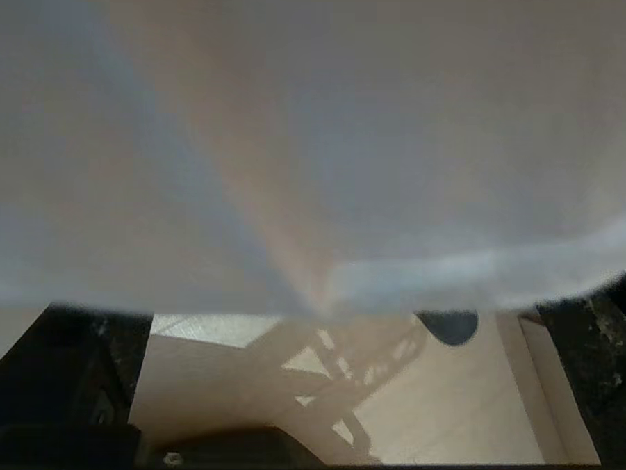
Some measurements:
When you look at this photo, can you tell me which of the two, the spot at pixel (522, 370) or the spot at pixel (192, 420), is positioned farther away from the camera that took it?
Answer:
The spot at pixel (522, 370)
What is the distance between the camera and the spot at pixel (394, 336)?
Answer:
Roughly 76.3 cm
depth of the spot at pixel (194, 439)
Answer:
Roughly 65.8 cm
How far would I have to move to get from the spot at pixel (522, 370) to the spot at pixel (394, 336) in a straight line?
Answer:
Roughly 31.8 cm
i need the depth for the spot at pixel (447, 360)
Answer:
Roughly 81.1 cm
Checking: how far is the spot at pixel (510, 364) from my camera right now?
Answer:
Roughly 87.0 cm
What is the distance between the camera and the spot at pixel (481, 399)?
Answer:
Roughly 85.7 cm
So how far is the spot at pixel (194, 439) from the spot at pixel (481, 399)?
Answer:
Roughly 53.6 cm
